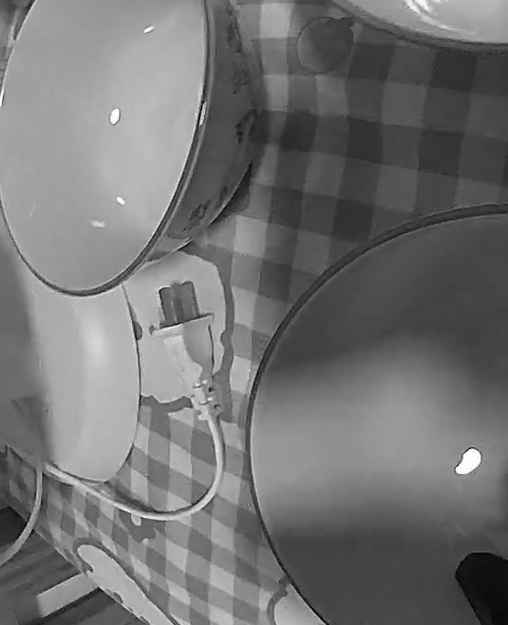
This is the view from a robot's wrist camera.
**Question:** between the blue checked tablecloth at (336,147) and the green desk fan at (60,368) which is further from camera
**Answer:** green desk fan

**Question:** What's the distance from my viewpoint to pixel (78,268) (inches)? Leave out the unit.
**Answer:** 7.6

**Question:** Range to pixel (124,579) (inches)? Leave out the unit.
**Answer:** 12.7

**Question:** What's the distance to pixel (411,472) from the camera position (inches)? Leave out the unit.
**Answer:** 6.0

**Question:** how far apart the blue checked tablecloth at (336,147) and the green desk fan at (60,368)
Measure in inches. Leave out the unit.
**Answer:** 7.3

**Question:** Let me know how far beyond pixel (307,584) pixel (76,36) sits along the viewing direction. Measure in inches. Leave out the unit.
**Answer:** 2.5

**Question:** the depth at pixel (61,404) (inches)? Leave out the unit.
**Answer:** 11.6

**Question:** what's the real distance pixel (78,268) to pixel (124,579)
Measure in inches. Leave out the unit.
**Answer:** 8.8

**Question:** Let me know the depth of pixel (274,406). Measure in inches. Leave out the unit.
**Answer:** 5.5

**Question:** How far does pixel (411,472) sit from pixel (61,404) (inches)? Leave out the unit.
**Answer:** 8.1

